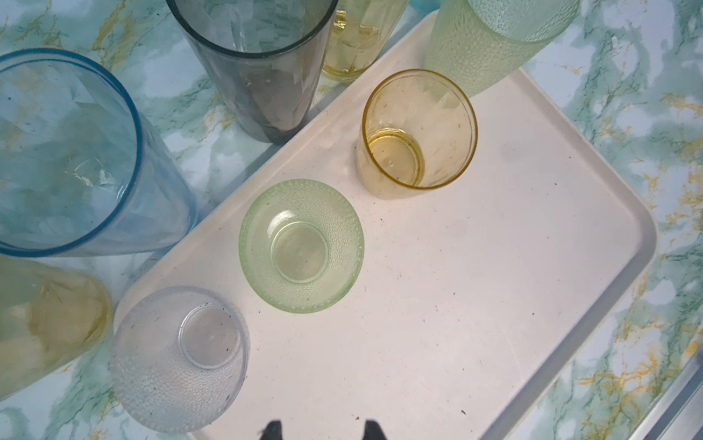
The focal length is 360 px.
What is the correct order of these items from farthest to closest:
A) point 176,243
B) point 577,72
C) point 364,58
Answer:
1. point 577,72
2. point 364,58
3. point 176,243

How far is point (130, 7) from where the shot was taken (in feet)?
0.964

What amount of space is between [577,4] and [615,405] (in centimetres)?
28.7

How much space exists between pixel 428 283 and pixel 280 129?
0.533 feet

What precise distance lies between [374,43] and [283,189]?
12.7cm

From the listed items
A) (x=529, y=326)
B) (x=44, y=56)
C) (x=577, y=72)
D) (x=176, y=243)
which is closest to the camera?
(x=44, y=56)

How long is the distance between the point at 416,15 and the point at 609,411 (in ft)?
1.156

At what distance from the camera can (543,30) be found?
23.3cm

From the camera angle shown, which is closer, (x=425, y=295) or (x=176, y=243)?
(x=176, y=243)

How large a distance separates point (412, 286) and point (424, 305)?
17 millimetres

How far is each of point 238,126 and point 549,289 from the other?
0.287 m

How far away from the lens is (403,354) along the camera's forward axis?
287mm

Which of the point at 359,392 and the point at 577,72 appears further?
the point at 577,72

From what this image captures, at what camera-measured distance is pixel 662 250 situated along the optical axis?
0.339 metres

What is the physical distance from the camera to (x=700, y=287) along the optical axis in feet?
1.112

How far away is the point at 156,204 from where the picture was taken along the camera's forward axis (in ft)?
0.573

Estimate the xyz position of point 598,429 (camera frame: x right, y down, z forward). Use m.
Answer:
(0.199, 0.160, 0.306)

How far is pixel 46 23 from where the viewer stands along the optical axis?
280mm

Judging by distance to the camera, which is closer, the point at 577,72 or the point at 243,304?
the point at 243,304

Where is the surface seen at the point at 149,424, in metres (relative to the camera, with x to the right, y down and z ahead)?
(-0.108, 0.102, 0.180)

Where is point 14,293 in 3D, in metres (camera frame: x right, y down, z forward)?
(-0.160, 0.032, 0.157)

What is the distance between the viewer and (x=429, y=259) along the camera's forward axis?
30.1 cm

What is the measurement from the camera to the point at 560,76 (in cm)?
34.8
